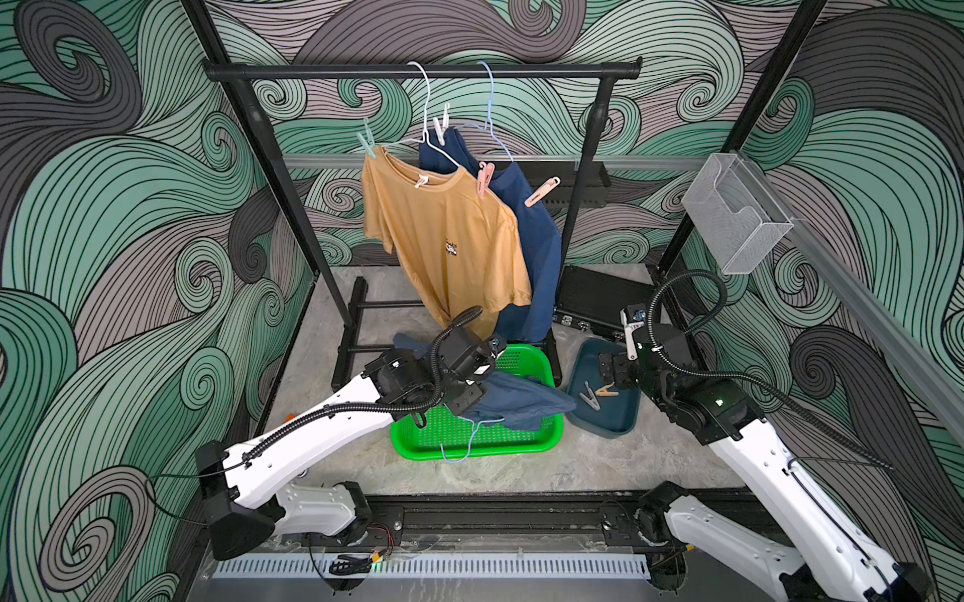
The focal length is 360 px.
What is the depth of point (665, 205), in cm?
109.9
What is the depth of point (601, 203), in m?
0.932
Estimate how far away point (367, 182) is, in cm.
82.6
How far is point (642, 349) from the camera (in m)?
0.534
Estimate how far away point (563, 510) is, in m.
0.779
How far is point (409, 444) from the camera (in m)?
0.854
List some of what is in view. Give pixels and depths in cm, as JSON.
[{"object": "white grey clothespin", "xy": [591, 398], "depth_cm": 91.9}, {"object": "pink white clothespin", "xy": [544, 190], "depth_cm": 58.3}, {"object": "dark navy t-shirt", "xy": [509, 182], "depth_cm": 64.0}, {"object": "black clothes rack", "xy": [348, 348], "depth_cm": 98.8}, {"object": "black base rail", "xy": [445, 523], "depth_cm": 76.2}]
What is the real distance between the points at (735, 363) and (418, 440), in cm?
83.1
